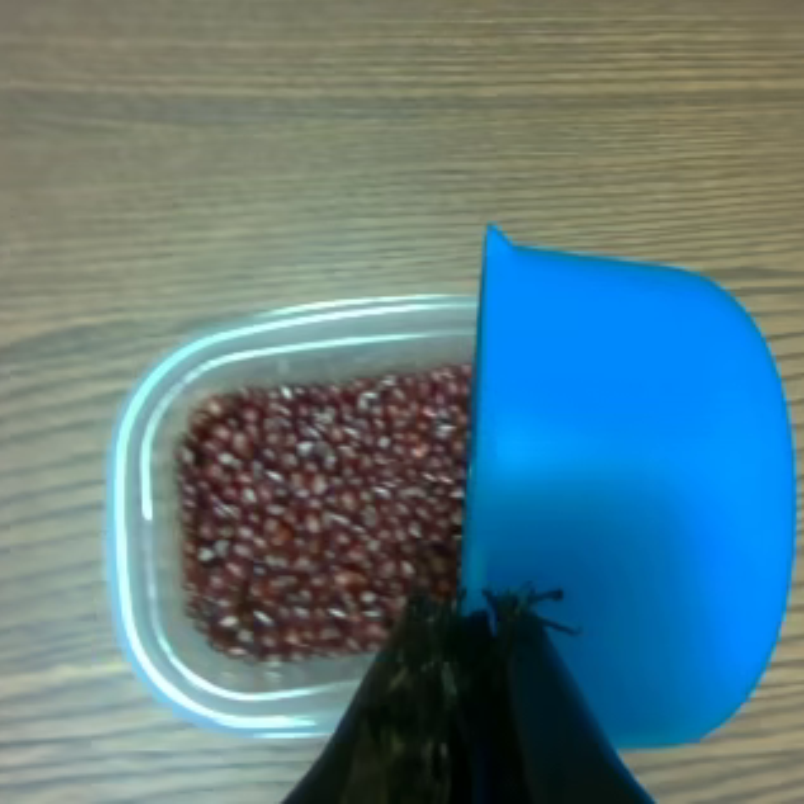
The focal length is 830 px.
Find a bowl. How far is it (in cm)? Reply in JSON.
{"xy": [320, 343], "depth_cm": 24.7}
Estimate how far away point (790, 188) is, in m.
0.36
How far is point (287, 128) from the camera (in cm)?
33.5
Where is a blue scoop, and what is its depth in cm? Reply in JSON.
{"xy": [630, 513], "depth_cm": 10.3}
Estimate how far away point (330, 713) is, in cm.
22.0
